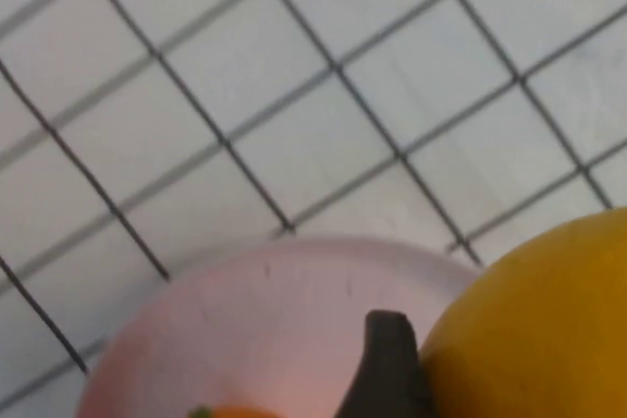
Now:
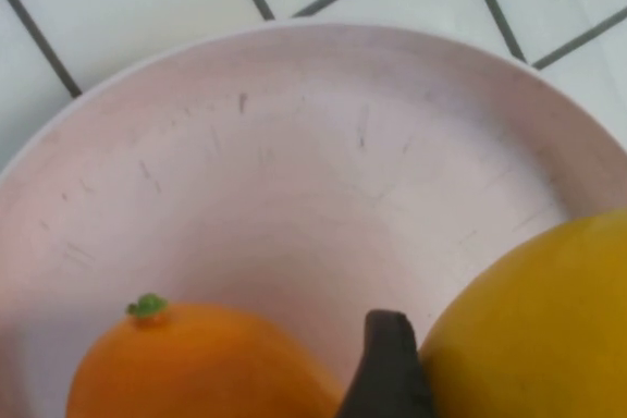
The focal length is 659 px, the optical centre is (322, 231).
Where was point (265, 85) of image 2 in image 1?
[281, 261]
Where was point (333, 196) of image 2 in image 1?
[334, 329]
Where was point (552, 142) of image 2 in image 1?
hidden
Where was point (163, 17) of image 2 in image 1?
[215, 223]
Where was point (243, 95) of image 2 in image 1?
[268, 268]
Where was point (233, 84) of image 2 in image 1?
[261, 263]
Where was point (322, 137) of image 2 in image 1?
[323, 291]
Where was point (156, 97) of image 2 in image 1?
[212, 276]
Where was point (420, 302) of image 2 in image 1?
hidden
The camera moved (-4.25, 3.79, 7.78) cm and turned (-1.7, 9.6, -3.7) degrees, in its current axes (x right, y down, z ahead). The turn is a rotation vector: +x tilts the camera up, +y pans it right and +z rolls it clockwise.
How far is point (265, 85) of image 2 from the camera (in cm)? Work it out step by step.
Match in image 1: (281, 261)
Lens distortion: small
Corrected for the turn = (281, 261) rotated by (1.7, -9.6, 3.7) degrees = (167, 235)
Disparity in y = 235 - 85 = 150 px
Pixels from centre = 235 - 231 = 4 px
Depth = (focal length × move down - pixels from centre × move ahead) / disparity = (659 × 3.79 - 4 × 7.78) / 150 = (2497.61 - 31.12) / 150 = 2466.49 / 150 = 16.4 cm
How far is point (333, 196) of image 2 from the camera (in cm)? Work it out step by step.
Match in image 1: (334, 329)
Lens distortion: small
Corrected for the turn = (334, 329) rotated by (1.7, -9.6, 3.7) degrees = (217, 307)
Disparity in x = 217 - 333 = -116 px
Pixels from centre = 217 - 322 = -105 px
Depth = (focal length × move right - pixels from centre × move ahead) / disparity = (659 × (-4.25) - (-105) × 7.78) / (-116) = (-2800.75 - (-816.9)) / (-116) = -1983.85 / (-116) = 17.1 cm
